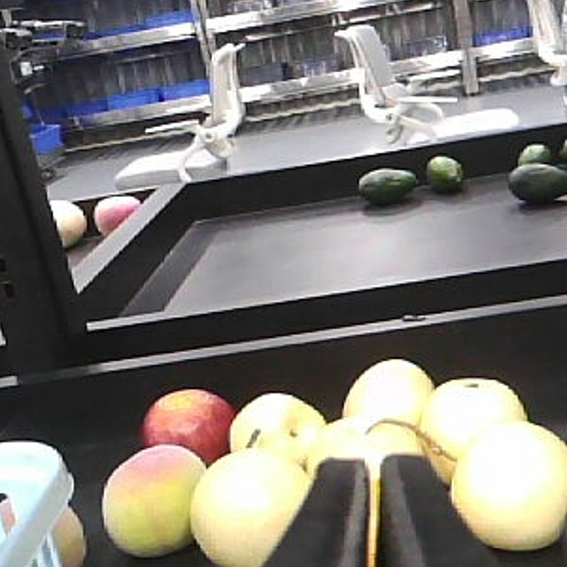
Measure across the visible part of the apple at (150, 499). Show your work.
Physical span ~ 7.9 cm
Opposite edges: (140, 557), (160, 445)
Span in the image = sqrt((160 - 140)**2 + (557 - 445)**2) = 114 px
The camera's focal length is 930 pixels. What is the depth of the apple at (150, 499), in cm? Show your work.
Distance = focal length * physical span / span in the image = 930 * 7.9 / 114 = 64.4 cm
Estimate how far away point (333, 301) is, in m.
0.931
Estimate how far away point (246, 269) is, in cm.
131.0
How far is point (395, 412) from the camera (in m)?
0.693
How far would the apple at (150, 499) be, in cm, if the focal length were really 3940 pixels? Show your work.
Distance = focal length * physical span / span in the image = 3940 * 7.9 / 114 = 273.0 cm
